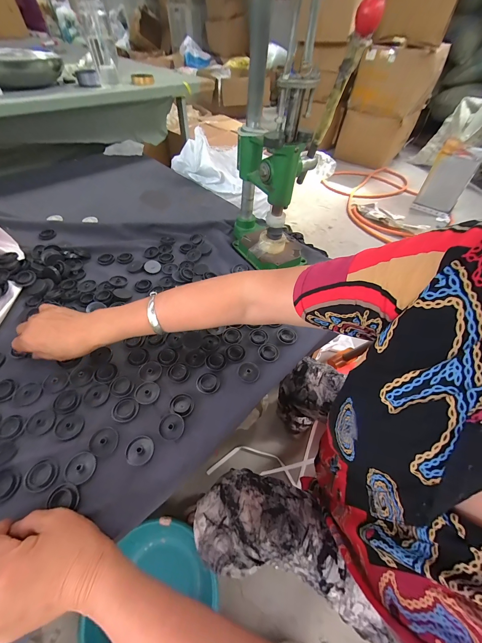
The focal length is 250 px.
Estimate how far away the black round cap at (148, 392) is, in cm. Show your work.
Edge pixels: (134, 393), (159, 393)
Real span ≈ 3.7 cm
Span in pixels = 159 - 134 = 25 px
Depth = focal length × real span / span in pixels = 250 × 3.7 / 25 = 37.0 cm
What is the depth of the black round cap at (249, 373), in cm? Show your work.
Edge pixels: (238, 373), (259, 373)
Real span ≈ 3.4 cm
Span in pixels = 259 - 238 = 21 px
Depth = focal length × real span / span in pixels = 250 × 3.4 / 21 = 40.5 cm
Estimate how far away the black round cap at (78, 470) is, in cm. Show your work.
Edge pixels: (80, 453), (80, 484)
Real span ≈ 3.7 cm
Span in pixels = 484 - 453 = 31 px
Depth = focal length × real span / span in pixels = 250 × 3.7 / 31 = 29.8 cm
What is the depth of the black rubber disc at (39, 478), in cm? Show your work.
Edge pixels: (27, 489), (53, 462)
Real span ≈ 4.4 cm
Span in pixels = √((53 - 27)² + (489 - 462)²) = 37 px
Depth = focal length × real span / span in pixels = 250 × 4.4 / 37 = 29.7 cm
